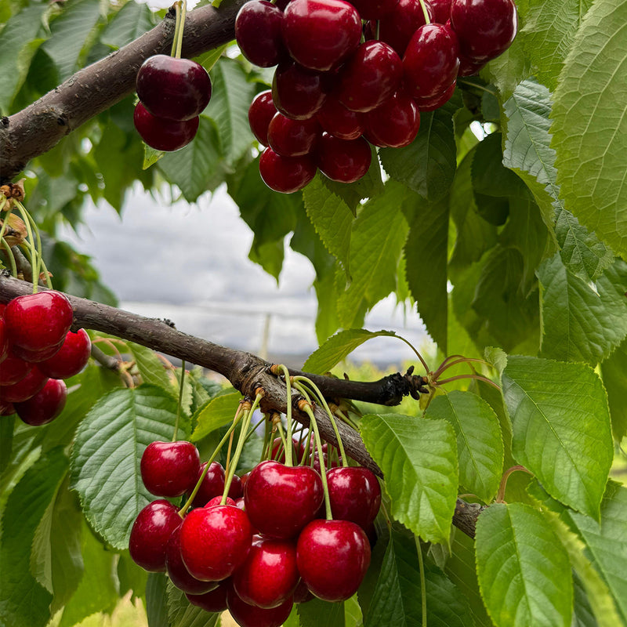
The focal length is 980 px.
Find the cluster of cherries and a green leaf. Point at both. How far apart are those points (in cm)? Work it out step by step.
Cluster of cherries: at (170, 101), depth ~ 30.3 cm
Green leaf: at (560, 428), depth ~ 32.3 cm
Offset across the image ~ 16.4 cm
Depth offset = 32.3 - 30.3 = 2.0 cm
Distance = sqrt(offset across the image**2 + depth offset**2) = sqrt(16.4**2 + 2.0**2) = 16.5 cm
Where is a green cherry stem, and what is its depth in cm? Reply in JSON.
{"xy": [179, 401], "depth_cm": 39.2}
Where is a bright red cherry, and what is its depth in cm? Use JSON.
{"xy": [332, 558], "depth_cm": 29.8}
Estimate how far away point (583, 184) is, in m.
0.28
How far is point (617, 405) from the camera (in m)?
0.43
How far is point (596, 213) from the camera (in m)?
0.28
